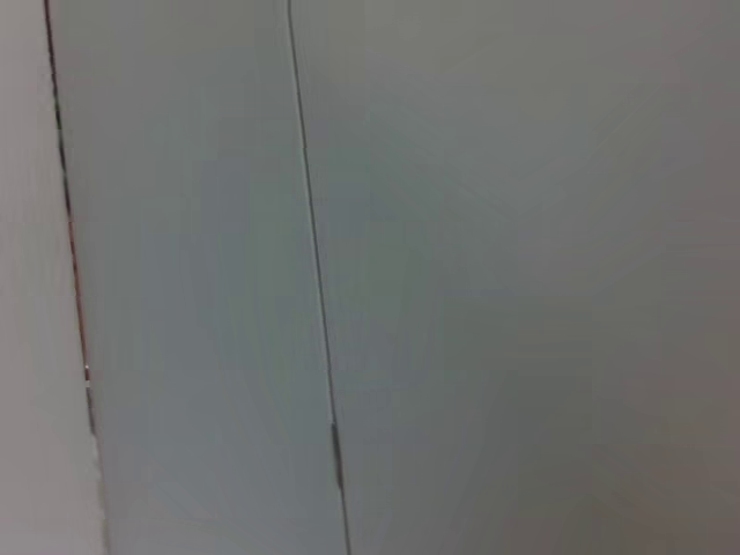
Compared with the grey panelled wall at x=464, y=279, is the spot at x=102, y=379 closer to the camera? No.
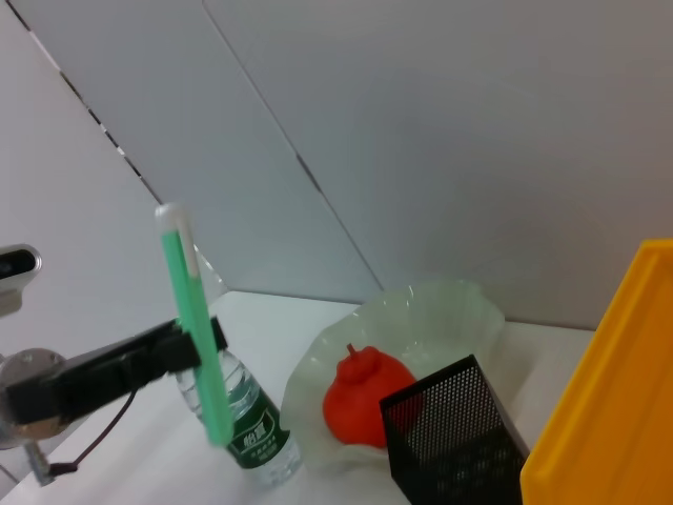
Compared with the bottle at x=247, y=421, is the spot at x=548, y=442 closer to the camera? Yes.
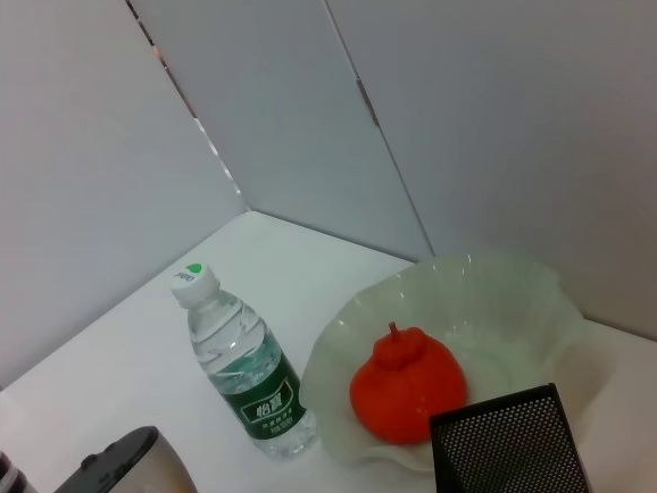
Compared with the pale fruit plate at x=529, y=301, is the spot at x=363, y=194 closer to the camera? No.
